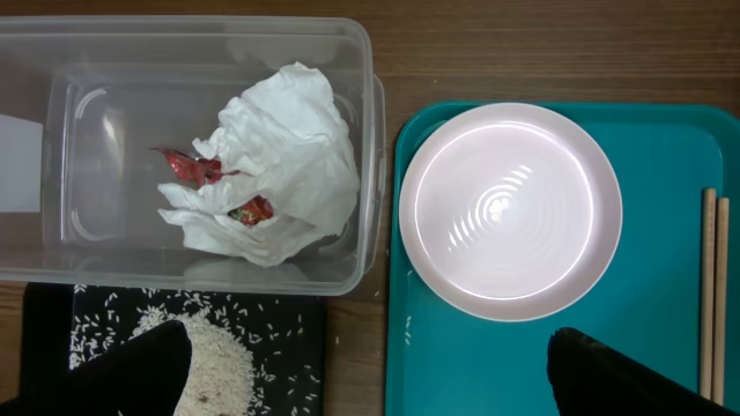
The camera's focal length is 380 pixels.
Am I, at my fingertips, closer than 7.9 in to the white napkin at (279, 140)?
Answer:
No.
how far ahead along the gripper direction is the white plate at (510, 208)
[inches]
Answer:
9.0 in.
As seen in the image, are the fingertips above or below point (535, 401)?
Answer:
Above.
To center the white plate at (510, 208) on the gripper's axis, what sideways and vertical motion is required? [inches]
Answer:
4.9 in right, 2.9 in down.
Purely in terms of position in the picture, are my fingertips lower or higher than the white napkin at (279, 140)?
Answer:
Lower.
